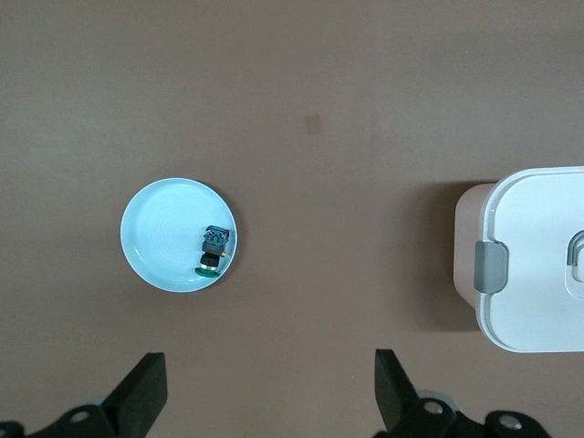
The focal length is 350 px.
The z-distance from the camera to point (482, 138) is 559 millimeters.
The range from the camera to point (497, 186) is 425 millimeters.
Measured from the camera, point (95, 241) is 575 millimeters away.
